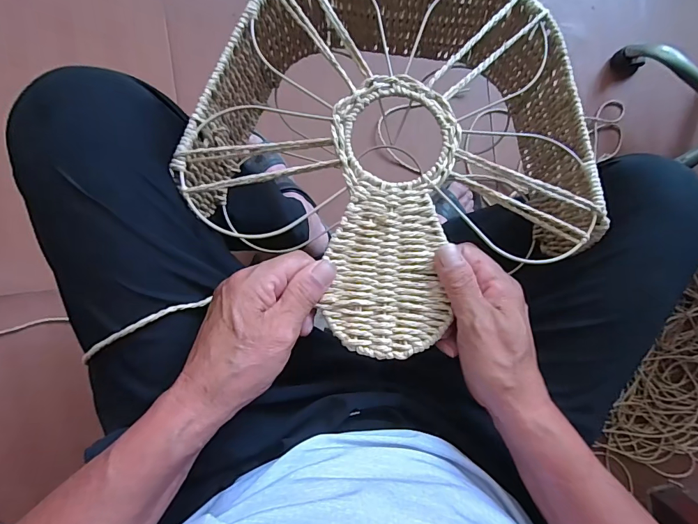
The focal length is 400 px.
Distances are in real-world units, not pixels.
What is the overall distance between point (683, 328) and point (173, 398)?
93.4 centimetres

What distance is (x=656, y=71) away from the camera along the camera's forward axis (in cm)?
76.8

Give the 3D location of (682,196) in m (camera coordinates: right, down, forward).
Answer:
(0.286, -0.056, 0.325)

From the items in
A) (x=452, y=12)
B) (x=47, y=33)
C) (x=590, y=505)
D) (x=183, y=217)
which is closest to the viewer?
(x=590, y=505)

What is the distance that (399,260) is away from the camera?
0.327 metres

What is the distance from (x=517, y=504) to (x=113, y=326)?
13.56 inches

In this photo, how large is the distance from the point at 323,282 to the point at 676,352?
0.854 m

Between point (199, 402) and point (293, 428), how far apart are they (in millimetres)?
98

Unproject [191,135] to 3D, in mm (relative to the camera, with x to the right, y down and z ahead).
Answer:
(-127, -104, 341)

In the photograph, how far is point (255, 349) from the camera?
0.279 metres

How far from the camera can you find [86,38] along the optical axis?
0.789m

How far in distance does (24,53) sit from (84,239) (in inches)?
27.99

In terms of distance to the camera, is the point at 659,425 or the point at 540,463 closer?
the point at 540,463

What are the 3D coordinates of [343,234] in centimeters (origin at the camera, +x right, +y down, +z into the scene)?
(-0.4, -2.3, 33.1)

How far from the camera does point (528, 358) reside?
284 mm

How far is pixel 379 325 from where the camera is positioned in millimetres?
321

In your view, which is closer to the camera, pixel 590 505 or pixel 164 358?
pixel 590 505

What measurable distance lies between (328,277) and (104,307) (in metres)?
0.168

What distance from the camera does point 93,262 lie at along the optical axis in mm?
313

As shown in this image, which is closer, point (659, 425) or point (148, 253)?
point (148, 253)

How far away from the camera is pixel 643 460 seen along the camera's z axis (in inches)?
31.93

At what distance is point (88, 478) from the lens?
26.3 cm

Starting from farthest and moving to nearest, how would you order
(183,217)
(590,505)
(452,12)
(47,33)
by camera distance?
(47,33) > (452,12) > (183,217) > (590,505)
